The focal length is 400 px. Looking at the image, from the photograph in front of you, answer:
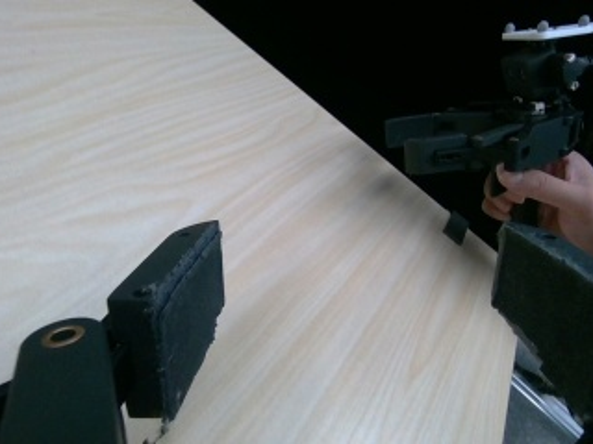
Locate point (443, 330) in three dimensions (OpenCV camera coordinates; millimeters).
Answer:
(102, 75, 272)

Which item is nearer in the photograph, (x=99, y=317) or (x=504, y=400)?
(x=99, y=317)

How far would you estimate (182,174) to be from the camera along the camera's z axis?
0.262 metres

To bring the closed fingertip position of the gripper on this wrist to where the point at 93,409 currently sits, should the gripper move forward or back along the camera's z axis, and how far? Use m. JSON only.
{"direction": "back", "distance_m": 0.061}

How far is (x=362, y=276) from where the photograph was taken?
0.272 m

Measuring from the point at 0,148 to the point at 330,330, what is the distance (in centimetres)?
20.0

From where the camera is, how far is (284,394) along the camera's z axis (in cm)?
19.4

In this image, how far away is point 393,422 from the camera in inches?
8.19

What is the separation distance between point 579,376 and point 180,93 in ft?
1.033

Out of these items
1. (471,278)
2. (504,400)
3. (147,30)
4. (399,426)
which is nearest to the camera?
(399,426)

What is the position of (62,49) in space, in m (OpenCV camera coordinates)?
(-0.164, -0.122, 0.294)

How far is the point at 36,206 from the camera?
205 mm

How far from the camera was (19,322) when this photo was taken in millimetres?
168

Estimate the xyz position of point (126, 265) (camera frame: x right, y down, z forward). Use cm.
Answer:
(-8.3, 2.2, 20.5)

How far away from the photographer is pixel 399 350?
24.3 cm

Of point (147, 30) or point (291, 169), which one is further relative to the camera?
point (147, 30)

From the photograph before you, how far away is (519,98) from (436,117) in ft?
0.210

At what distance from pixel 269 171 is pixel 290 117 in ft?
0.289

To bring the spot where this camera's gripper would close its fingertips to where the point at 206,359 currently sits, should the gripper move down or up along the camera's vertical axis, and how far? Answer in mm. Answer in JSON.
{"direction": "down", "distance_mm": 57}

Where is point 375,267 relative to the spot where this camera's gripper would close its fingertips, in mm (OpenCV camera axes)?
(39, 25, 172)

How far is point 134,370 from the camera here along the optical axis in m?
0.071

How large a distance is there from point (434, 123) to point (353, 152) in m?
0.081

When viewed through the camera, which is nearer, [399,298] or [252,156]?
[399,298]

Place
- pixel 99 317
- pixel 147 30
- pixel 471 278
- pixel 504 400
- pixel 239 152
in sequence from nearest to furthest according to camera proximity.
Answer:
1. pixel 99 317
2. pixel 504 400
3. pixel 239 152
4. pixel 471 278
5. pixel 147 30

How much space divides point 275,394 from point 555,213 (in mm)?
254

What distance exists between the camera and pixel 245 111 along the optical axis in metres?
0.343

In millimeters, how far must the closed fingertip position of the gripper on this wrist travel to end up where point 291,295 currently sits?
130
